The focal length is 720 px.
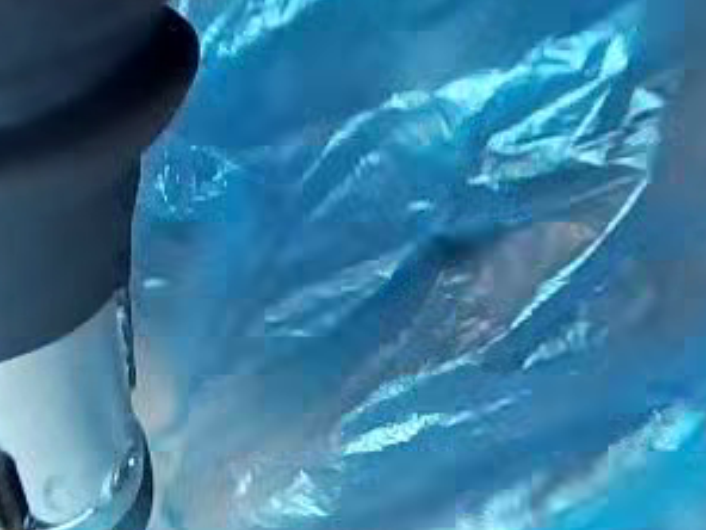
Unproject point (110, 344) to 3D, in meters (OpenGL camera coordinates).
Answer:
(-0.042, -0.014, -0.122)

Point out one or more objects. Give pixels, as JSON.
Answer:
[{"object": "blue bag", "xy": [542, 185]}]

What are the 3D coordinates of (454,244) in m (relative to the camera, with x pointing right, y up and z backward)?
(0.025, 0.005, -0.183)

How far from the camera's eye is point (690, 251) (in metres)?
0.162

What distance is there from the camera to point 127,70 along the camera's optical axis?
0.078 metres

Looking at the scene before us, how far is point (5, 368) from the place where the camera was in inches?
4.10

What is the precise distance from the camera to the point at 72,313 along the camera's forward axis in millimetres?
105

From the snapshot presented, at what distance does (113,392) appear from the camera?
149 mm

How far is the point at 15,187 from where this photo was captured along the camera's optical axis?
0.072 metres

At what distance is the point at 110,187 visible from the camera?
8.5cm

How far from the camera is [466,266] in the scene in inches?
7.22
